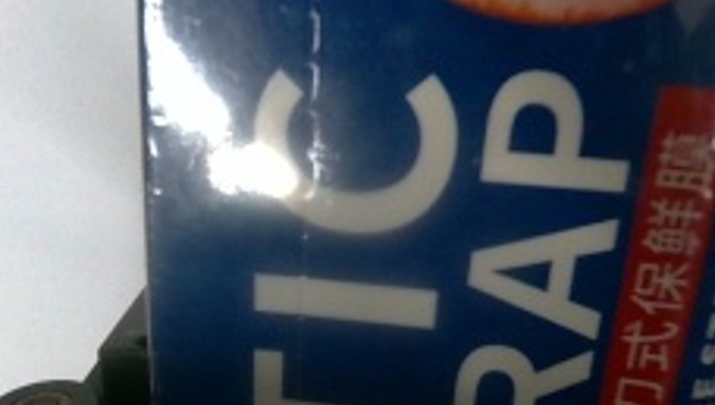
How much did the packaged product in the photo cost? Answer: The photo can't tell.
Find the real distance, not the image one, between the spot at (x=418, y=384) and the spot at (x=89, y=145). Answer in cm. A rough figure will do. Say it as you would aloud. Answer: Seven centimetres.
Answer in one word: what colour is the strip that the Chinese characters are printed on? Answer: Red
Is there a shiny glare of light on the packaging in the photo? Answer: Yes, there is.
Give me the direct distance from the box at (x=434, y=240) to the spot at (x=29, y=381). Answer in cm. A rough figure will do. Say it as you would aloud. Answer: Nine centimetres.
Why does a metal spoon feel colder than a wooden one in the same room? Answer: Metal conducts heat away from your hand faster than wood does.
